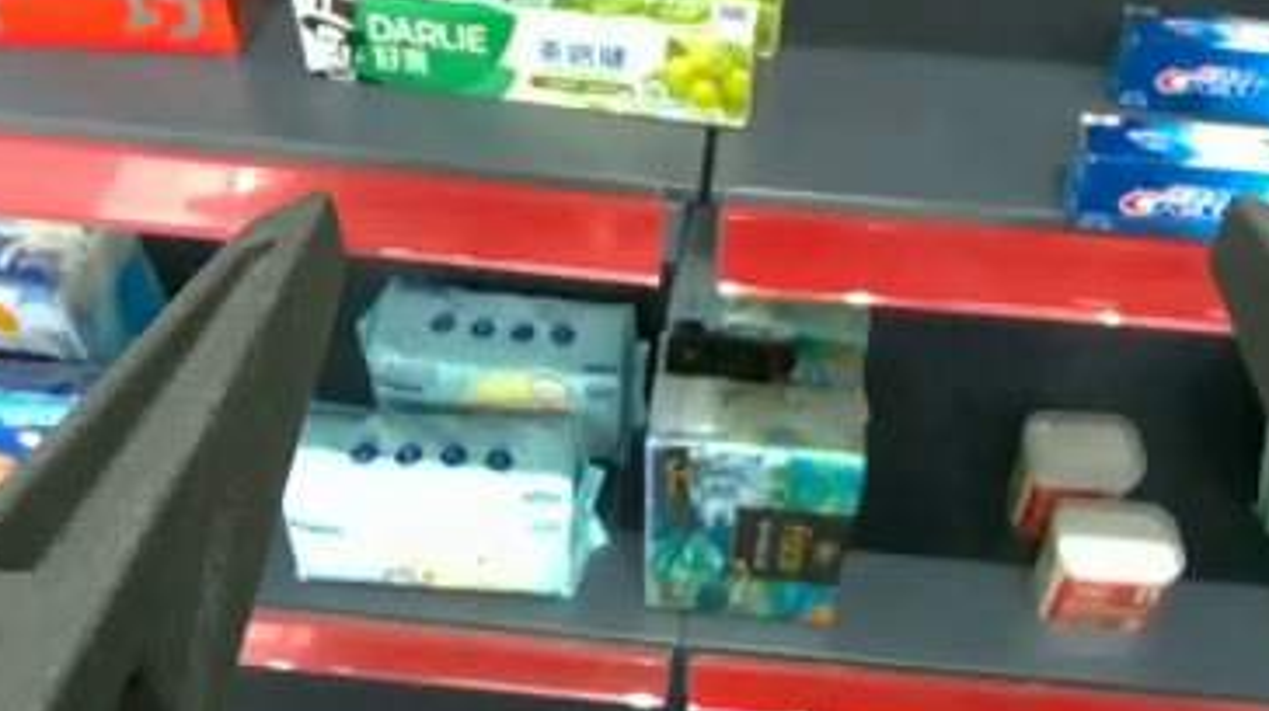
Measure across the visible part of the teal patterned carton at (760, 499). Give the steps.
Actual span ≈ 13.1 cm
Opposite edges: (645, 487), (857, 509)
Apparent span = √((857 - 645)² + (509 - 487)²) = 213 px
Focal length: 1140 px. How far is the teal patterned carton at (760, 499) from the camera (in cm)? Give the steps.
Distance from the camera = focal length × actual span / apparent span = 1140 × 13.1 / 213 = 70.1 cm
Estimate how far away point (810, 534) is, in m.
0.731
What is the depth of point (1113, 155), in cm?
49.2
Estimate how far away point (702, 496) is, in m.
0.708
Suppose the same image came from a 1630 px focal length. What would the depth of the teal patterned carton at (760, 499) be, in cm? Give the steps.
Distance from the camera = focal length × actual span / apparent span = 1630 × 13.1 / 213 = 100.2 cm
